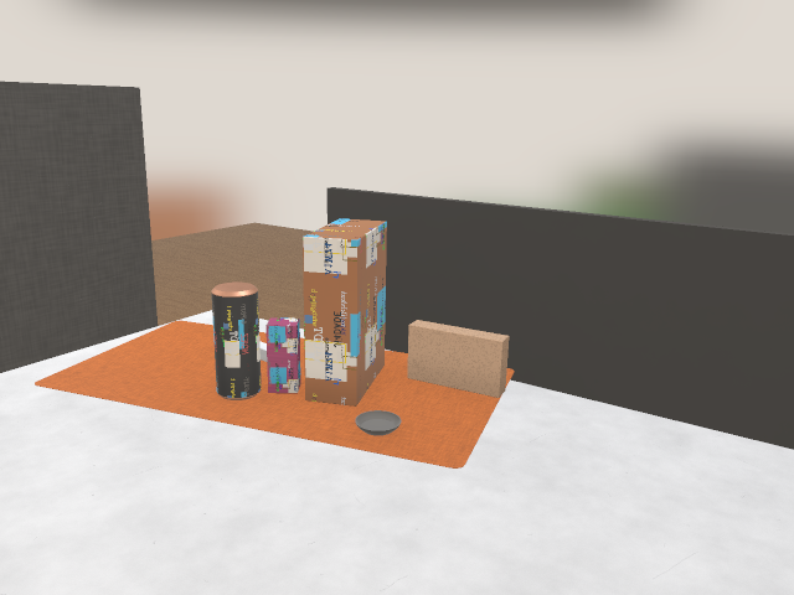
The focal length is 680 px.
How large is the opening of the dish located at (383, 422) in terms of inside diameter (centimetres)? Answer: 4.8
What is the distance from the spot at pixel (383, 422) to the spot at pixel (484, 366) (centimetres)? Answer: 15.2
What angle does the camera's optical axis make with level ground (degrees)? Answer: 16
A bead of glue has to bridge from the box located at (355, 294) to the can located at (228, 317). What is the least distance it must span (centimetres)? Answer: 5.9
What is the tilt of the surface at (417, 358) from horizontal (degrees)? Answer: 90
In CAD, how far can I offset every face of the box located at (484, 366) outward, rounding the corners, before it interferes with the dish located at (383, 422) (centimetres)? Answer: 11.9
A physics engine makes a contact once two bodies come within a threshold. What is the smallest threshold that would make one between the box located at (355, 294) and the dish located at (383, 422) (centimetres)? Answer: 3.6
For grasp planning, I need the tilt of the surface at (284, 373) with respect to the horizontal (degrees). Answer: 90
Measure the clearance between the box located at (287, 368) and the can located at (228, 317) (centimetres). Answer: 0.9
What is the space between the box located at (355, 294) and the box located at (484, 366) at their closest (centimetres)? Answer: 3.9
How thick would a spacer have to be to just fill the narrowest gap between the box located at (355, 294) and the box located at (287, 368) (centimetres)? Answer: 1.6
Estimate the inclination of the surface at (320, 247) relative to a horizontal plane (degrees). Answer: 90
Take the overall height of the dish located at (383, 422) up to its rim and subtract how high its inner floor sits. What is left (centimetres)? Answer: 0.7
